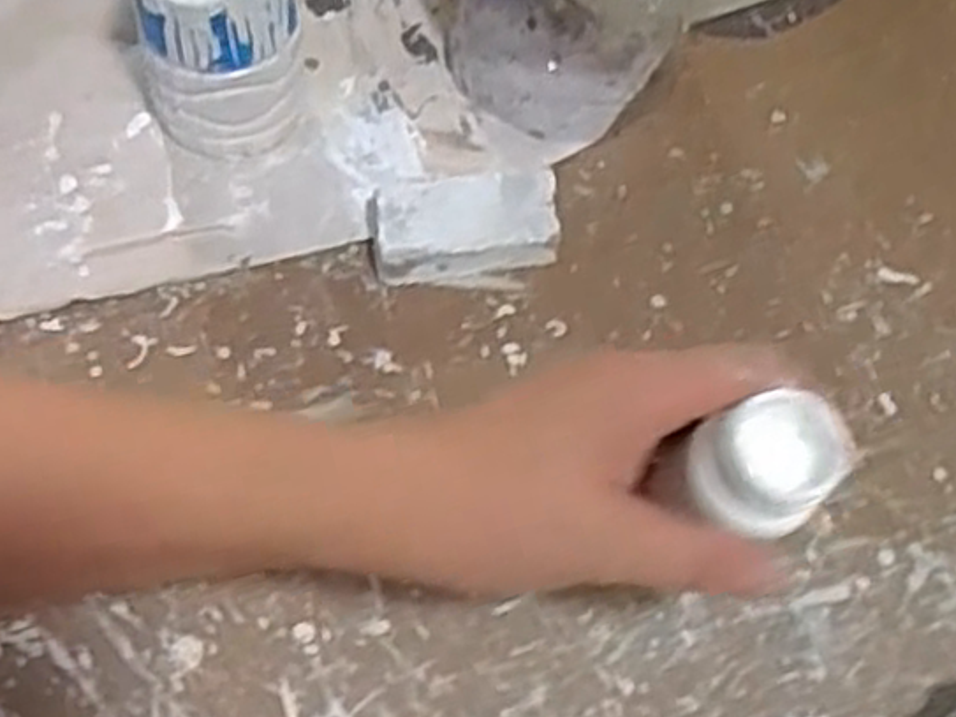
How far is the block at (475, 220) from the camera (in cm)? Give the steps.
Endpoints: (370, 237), (558, 219)
Physical size ≈ 7.5 cm
Apparent size = √((558 − 370)² + (237 − 219)²) = 189 px
Focal length ≈ 1230 px
Depth = focal length × physical size ÷ apparent size = 1230 × 7.5 ÷ 189 = 48.8 cm
